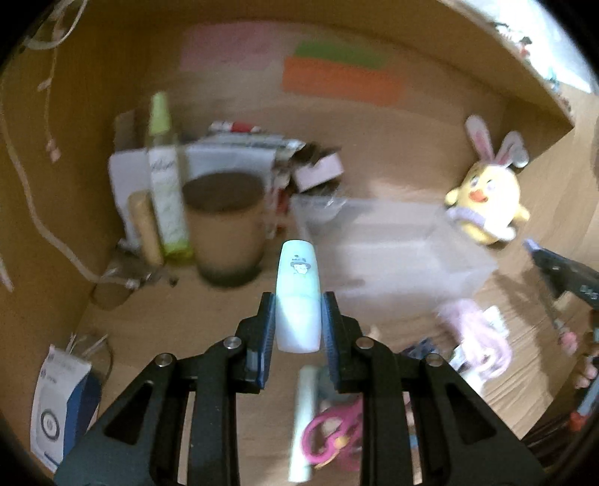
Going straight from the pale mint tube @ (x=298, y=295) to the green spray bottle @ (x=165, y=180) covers 0.198 m.
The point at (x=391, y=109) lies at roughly 0.347 m from the camera.
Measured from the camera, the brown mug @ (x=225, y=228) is 0.209 m away.
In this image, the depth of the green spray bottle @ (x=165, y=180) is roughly 0.211 m.
